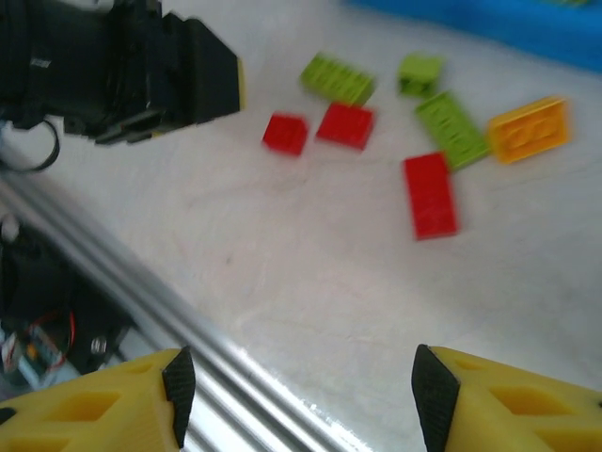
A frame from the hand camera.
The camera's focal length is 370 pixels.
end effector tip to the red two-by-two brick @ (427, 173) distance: 22.7 cm.
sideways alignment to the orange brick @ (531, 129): Right 16.5 cm.
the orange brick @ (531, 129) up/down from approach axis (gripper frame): Up 2.0 cm.
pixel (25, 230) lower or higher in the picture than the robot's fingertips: Higher.
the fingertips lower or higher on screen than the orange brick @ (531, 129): Lower.
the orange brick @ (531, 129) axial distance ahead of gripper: 19.7 cm.
